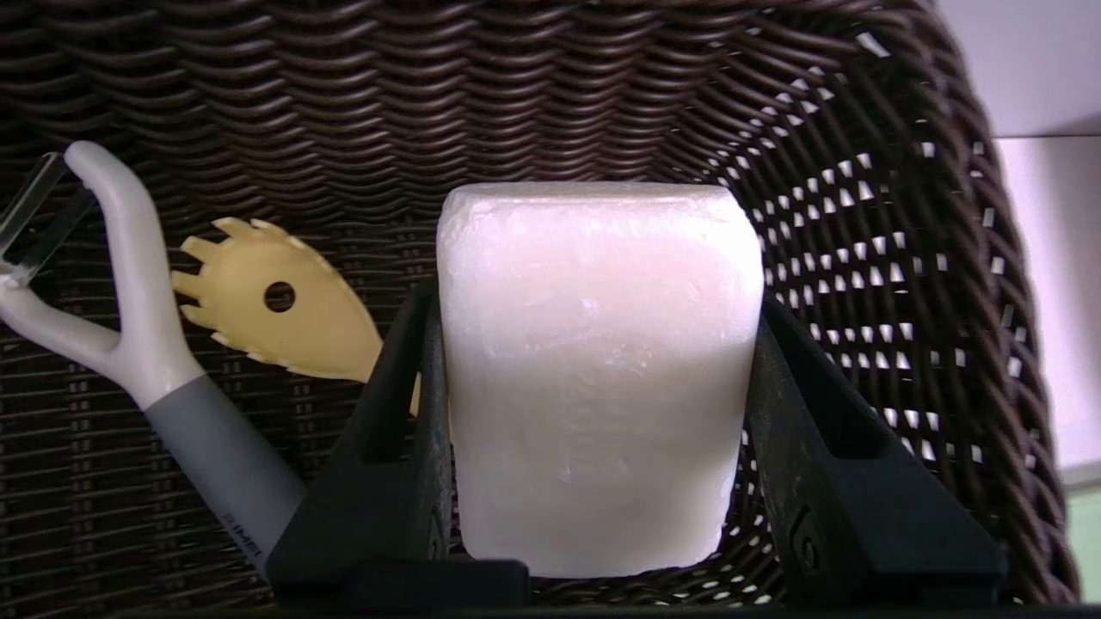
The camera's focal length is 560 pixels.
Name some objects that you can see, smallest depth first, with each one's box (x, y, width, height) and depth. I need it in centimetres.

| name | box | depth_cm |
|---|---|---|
| white and gray peeler | [0, 142, 305, 434] | 13.9 |
| brown wicker basket | [0, 0, 1077, 619] | 15.1 |

